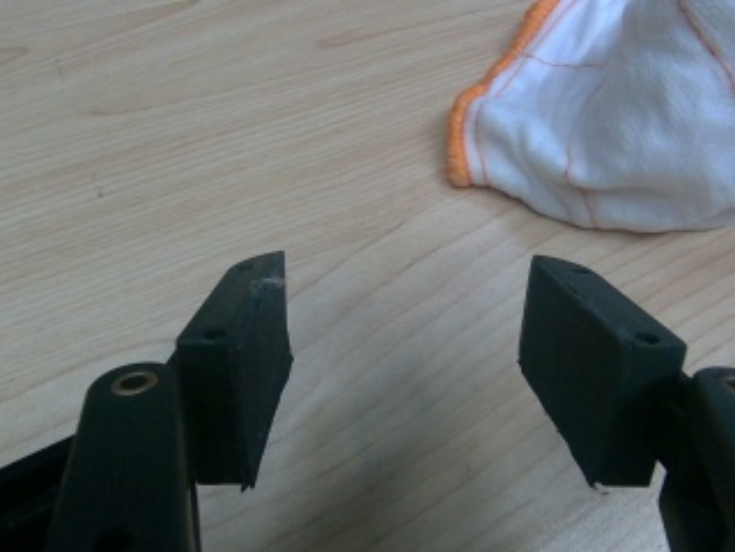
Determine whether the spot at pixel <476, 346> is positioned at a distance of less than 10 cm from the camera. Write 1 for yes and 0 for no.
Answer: 0
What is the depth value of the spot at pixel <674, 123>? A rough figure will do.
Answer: Somewhere near 12 cm.
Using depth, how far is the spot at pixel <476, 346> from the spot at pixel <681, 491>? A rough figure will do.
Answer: About 7 cm.
